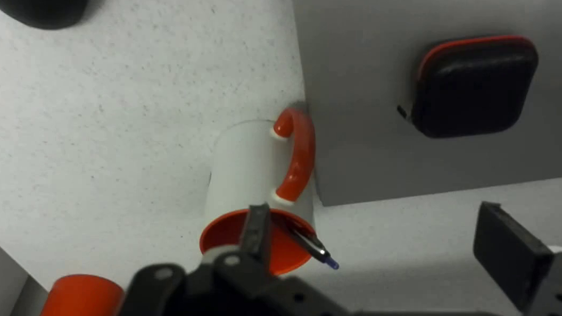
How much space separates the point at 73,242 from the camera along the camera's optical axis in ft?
1.408

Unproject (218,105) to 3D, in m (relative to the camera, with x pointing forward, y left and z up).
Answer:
(0.313, 0.049, 0.042)

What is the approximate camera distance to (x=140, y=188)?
37.4 cm

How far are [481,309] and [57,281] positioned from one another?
520mm

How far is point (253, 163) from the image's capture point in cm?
28.3

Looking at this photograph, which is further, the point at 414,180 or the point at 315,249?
the point at 414,180

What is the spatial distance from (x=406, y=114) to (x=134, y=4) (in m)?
0.200

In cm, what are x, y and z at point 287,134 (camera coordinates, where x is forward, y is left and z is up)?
(30.9, -0.5, 1.8)

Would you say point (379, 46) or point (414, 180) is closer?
point (379, 46)

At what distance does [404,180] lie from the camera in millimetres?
344

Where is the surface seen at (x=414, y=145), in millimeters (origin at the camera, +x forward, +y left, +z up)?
(317, -110, 10)

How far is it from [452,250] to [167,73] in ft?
1.222

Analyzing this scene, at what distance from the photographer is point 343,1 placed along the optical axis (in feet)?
0.794

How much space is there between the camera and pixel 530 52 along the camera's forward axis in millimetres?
235

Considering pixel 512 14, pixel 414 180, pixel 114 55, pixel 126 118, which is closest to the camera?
pixel 512 14

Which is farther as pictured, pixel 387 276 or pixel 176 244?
pixel 387 276

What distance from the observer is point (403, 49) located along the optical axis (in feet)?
0.861

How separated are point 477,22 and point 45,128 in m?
0.332

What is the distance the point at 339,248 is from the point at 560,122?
25.0 cm

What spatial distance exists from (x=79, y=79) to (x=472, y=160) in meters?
0.320

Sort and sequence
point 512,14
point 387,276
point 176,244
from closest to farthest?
point 512,14
point 176,244
point 387,276

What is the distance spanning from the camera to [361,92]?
28.4cm

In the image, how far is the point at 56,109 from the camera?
0.313 meters
